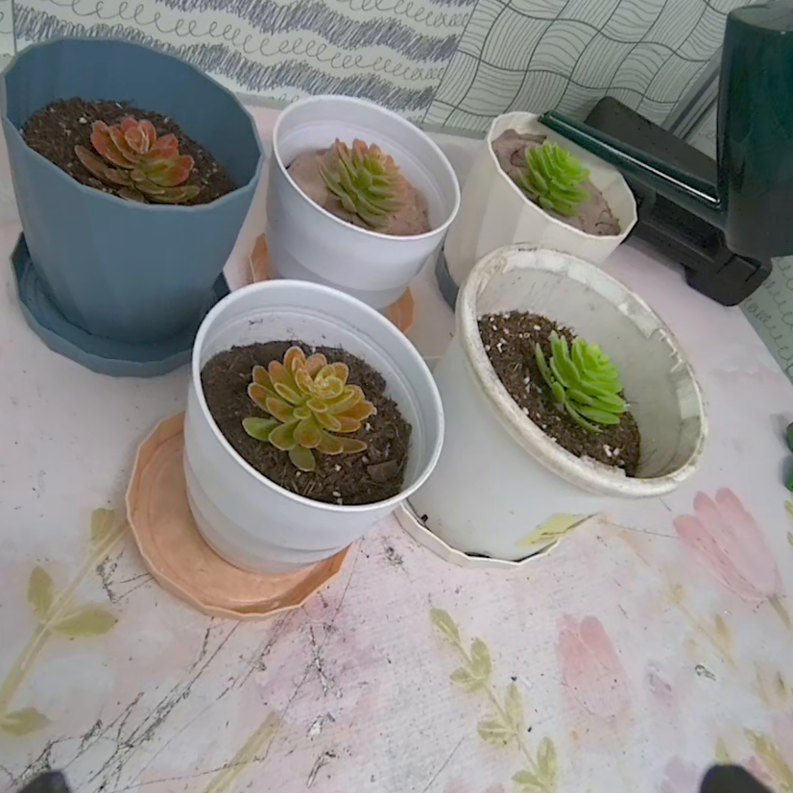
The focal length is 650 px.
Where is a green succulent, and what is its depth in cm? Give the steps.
Location: (584, 384)
Endpoints: (549, 343), (617, 421)
Span in pixels = sqrt((617 - 549)**2 + (421 - 343)**2) = 103 px
Real span ~ 6.2 cm
Depth = focal length * real span / span in pixels = 650 * 6.2 / 103 = 39.1 cm
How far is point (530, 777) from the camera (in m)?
0.38
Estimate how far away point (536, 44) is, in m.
0.72
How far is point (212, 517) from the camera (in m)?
0.33
